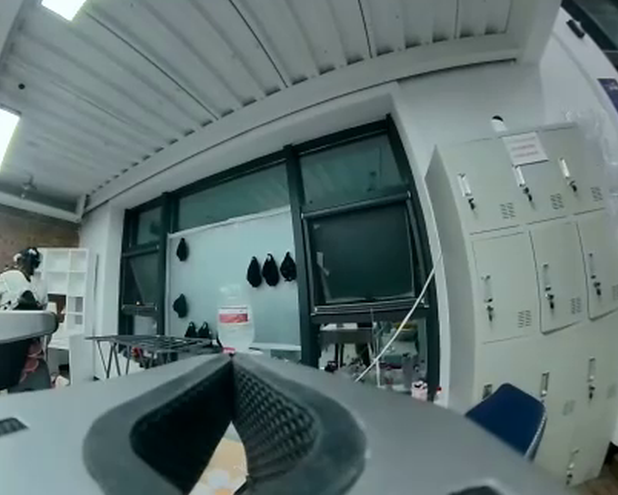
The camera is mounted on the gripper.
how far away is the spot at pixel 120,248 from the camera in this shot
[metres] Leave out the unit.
2.712
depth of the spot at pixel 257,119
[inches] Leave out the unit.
74.5
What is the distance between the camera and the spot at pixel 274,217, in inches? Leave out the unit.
85.5
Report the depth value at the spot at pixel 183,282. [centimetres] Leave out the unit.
234.7
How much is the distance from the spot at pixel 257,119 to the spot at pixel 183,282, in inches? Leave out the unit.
75.0
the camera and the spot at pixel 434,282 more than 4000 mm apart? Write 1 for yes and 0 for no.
0
